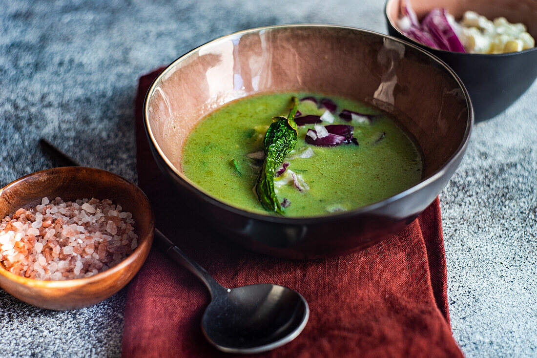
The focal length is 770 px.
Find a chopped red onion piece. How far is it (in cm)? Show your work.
Pixel: (355, 116)
Opposite edges: (339, 114), (375, 116)
Size in pixels = √((375 − 339)² + (116 − 114)²) = 36 px
Physical size ≈ 2.2 cm
Distance from the camera = focal length × physical size ÷ size in pixels = 770 × 2.2 ÷ 36 = 47.1 cm
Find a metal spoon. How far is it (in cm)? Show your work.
Pixel: (237, 304)
Opposite edges: (39, 140), (289, 341)
Size in pixels = √((289 − 39)² + (341 − 140)²) = 321 px
Physical size ≈ 14.9 cm
Distance from the camera = focal length × physical size ÷ size in pixels = 770 × 14.9 ÷ 321 = 35.7 cm
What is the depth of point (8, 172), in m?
0.46
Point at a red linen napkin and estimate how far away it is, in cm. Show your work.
Pixel: (332, 287)
Opposite edges: (144, 266), (447, 309)
Size in pixels = √((447 − 144)² + (309 − 266)²) = 306 px
Physical size ≈ 14.9 cm
Distance from the camera = focal length × physical size ÷ size in pixels = 770 × 14.9 ÷ 306 = 37.5 cm
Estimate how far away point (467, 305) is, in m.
0.38
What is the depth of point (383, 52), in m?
0.46
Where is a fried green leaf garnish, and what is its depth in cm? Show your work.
Pixel: (276, 156)
Opposite edges: (263, 207), (293, 96)
Size in pixels = √((293 − 263)² + (207 − 96)²) = 115 px
Physical size ≈ 6.3 cm
Distance from the camera = focal length × physical size ÷ size in pixels = 770 × 6.3 ÷ 115 = 42.2 cm
